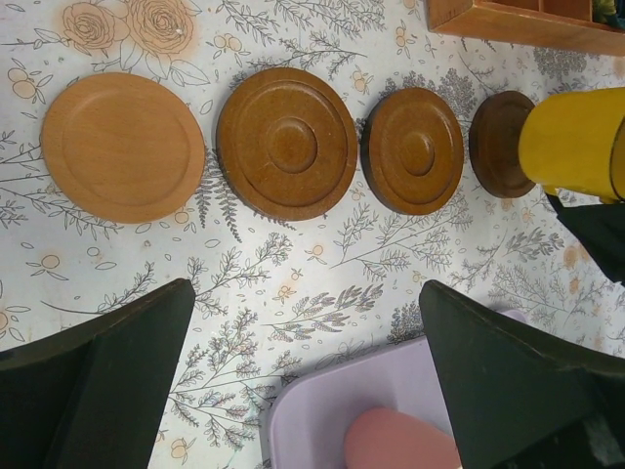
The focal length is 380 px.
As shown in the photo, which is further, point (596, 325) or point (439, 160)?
point (596, 325)

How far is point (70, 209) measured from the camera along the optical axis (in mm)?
221

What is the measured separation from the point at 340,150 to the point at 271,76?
0.073 meters

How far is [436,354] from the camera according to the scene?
0.436ft

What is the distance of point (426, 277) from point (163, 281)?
0.755 feet

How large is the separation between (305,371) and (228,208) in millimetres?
142

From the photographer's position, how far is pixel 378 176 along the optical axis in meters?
0.308

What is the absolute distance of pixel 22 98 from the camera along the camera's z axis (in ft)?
0.681

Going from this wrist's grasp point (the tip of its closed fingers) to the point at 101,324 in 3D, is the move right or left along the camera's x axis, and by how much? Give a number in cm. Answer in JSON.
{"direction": "left", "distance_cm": 5.1}

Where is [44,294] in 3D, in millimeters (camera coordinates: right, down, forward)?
(-157, 32, 217)

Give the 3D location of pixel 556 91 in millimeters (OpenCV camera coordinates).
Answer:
(278, -171, 433)

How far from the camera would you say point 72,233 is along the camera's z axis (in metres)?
0.222

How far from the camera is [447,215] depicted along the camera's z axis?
364 mm

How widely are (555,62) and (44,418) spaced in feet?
1.768

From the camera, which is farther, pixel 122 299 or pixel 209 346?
pixel 209 346

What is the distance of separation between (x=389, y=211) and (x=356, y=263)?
5.4 cm

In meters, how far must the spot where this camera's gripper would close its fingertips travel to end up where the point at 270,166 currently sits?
0.141

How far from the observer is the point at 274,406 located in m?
0.278

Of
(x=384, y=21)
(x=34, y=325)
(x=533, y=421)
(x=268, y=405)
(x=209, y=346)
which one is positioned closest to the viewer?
(x=533, y=421)

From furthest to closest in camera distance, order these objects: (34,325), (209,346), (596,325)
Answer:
(596,325) → (209,346) → (34,325)

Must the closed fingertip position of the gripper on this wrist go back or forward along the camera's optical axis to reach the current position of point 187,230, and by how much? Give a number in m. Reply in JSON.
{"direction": "forward", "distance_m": 0.104}

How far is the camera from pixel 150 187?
0.235 metres

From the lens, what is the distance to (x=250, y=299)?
0.276m

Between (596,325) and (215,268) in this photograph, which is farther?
(596,325)

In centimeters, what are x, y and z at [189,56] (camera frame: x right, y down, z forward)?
(-8.2, -12.0, 24.7)

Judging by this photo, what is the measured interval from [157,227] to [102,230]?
32 millimetres

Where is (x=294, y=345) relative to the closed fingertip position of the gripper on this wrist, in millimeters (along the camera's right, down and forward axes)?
(-12, 63, 146)
